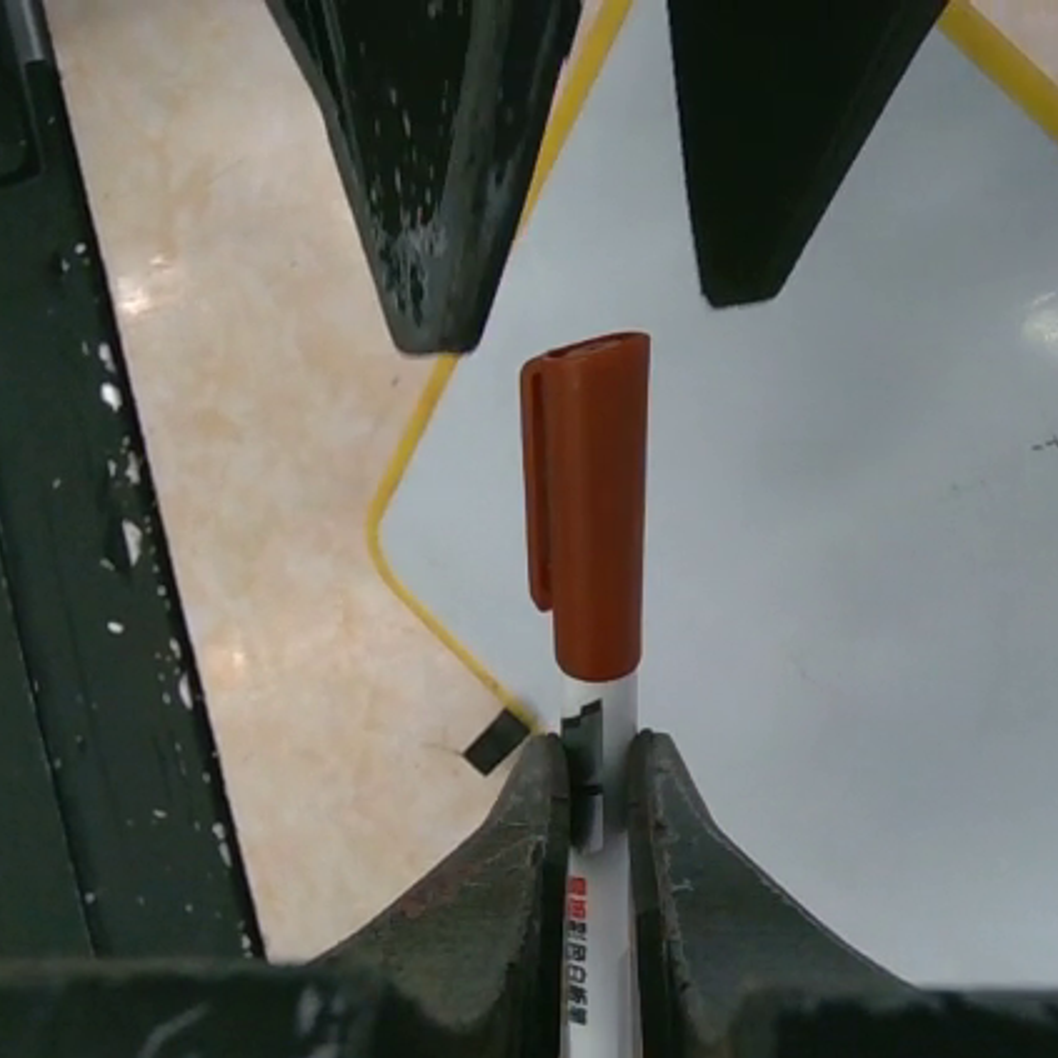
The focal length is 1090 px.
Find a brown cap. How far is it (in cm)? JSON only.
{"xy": [581, 386], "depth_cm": 11.5}
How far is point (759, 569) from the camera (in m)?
0.302
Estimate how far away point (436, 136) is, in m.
0.100
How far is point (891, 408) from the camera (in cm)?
25.0
